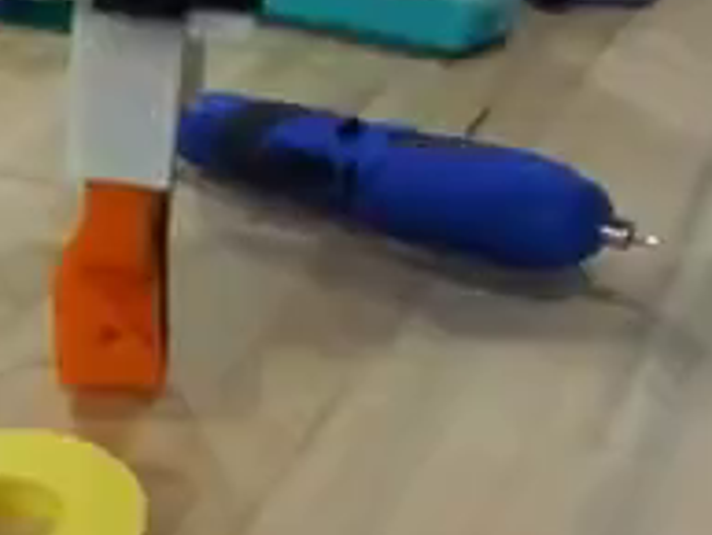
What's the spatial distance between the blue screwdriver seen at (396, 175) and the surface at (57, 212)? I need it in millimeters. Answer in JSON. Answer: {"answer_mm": 157}
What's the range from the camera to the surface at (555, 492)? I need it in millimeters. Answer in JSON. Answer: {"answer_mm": 455}
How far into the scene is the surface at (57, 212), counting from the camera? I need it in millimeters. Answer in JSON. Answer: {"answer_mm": 612}
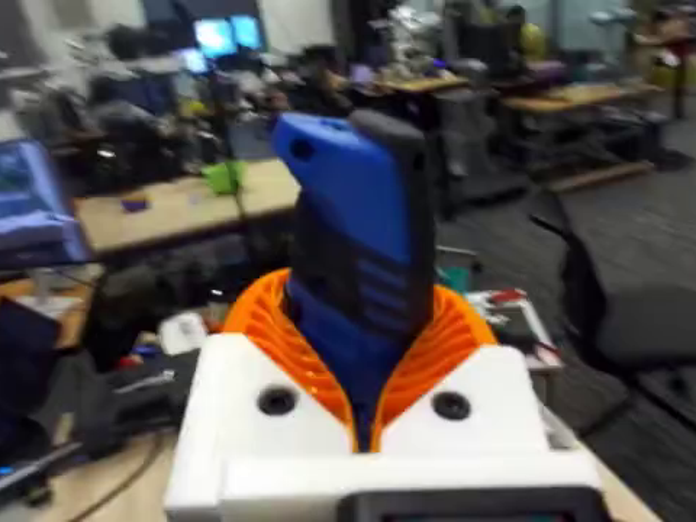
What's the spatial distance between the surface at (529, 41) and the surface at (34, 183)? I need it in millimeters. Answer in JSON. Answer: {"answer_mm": 4862}
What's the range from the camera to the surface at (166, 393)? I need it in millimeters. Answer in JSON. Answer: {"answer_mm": 896}
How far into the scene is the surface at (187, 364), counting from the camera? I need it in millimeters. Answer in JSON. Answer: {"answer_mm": 964}
